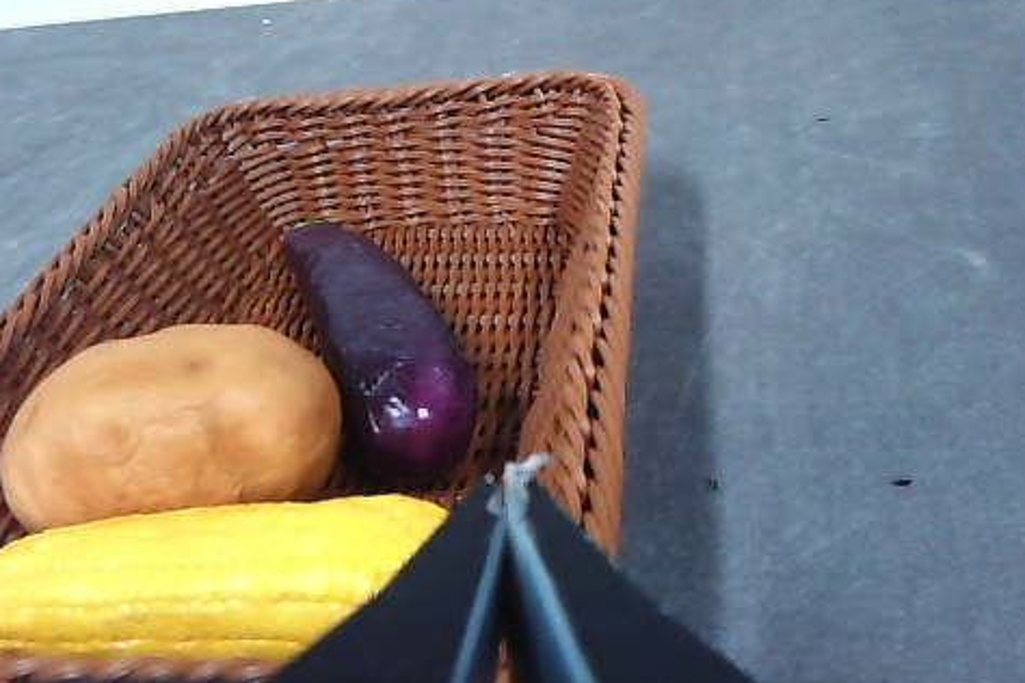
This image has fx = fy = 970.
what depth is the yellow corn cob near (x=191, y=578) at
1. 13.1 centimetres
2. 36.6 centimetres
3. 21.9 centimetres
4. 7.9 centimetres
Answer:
3
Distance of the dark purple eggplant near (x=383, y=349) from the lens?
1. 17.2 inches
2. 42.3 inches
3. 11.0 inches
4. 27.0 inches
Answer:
3
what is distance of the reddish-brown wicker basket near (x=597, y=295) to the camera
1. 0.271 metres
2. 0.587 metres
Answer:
1
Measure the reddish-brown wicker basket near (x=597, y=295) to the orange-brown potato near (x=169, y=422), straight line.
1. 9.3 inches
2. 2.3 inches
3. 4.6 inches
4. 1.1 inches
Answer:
3
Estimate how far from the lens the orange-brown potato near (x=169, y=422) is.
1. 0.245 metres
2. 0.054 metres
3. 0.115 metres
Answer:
1
